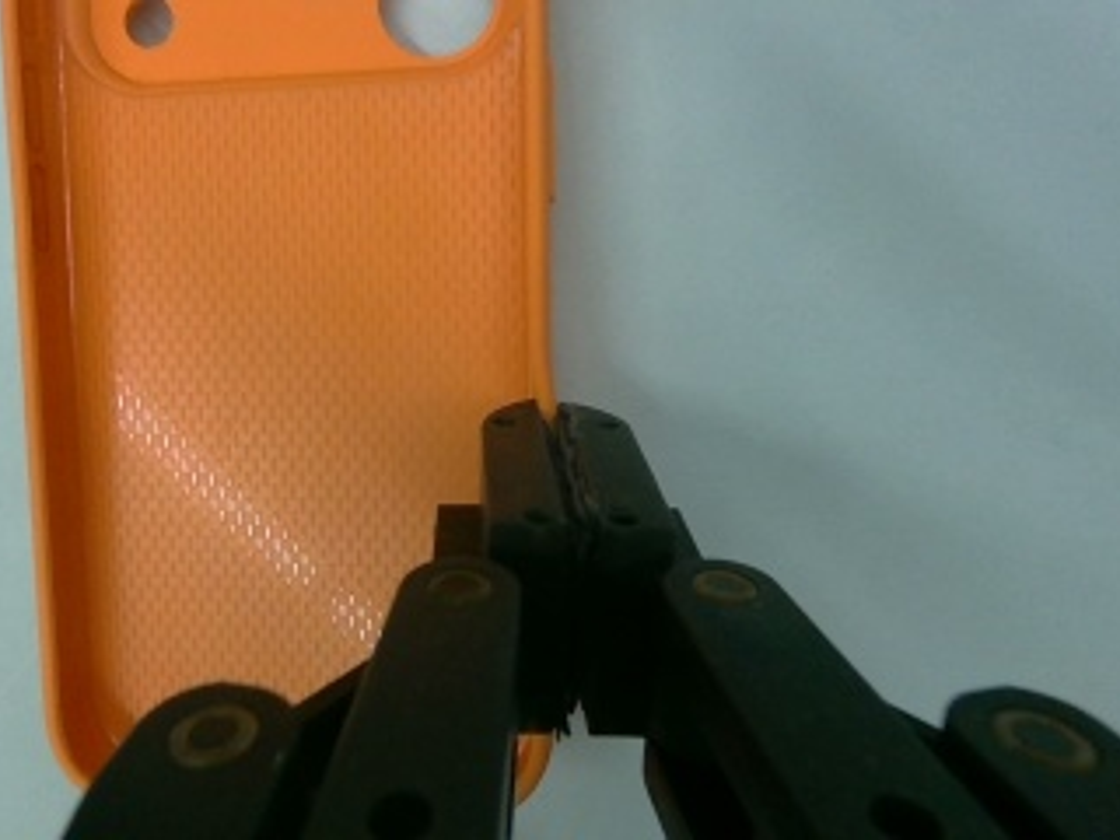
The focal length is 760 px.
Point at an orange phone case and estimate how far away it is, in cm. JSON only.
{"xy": [281, 180], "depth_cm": 9.9}
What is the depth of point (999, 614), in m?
0.118
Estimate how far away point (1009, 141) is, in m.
0.107
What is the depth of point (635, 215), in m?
0.116
